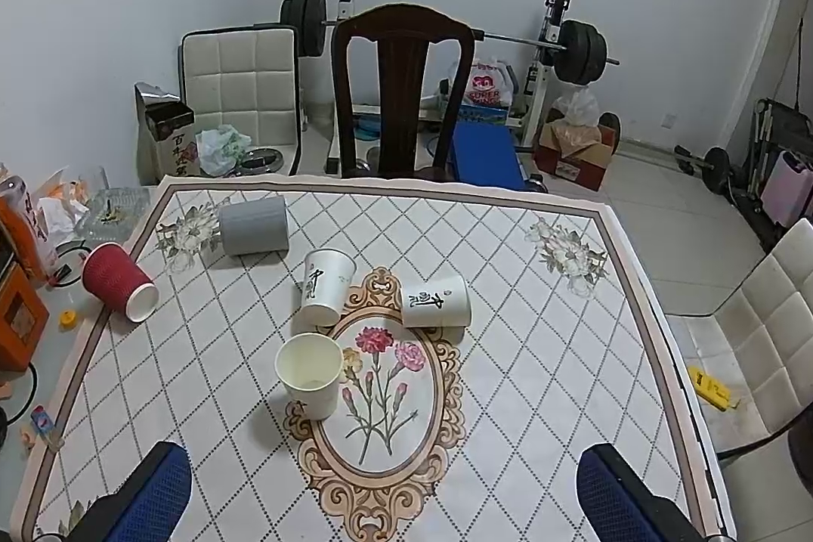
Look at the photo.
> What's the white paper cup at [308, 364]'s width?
6.9 cm
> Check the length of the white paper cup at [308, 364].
10.0 cm
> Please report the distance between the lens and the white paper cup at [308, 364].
51.0 cm
